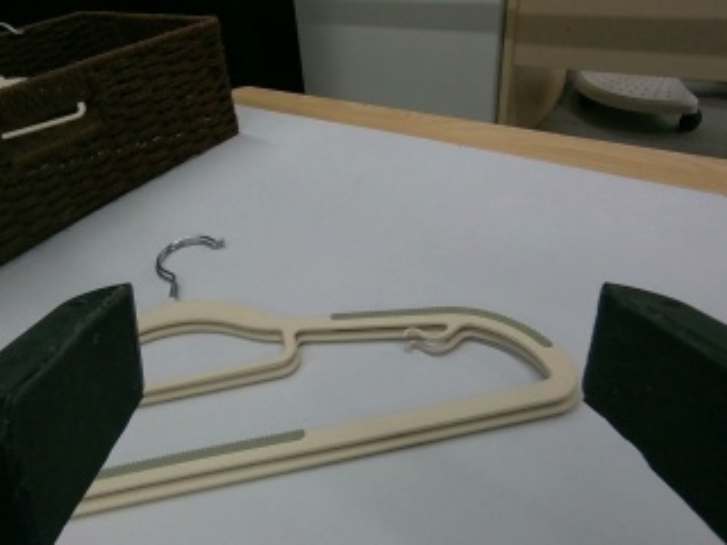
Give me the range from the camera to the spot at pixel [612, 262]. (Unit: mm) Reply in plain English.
The z-distance from the camera to the spot at pixel [612, 262] is 319 mm.

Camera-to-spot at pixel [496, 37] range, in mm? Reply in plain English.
The camera is separated from the spot at pixel [496, 37] by 1384 mm.

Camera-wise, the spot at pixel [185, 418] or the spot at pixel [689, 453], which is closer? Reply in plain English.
The spot at pixel [185, 418] and the spot at pixel [689, 453] differ in depth, and the closer of them is the spot at pixel [689, 453].

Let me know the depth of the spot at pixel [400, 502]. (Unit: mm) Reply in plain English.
The camera is separated from the spot at pixel [400, 502] by 211 mm.

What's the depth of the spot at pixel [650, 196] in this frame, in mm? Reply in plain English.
The camera is separated from the spot at pixel [650, 196] by 370 mm.

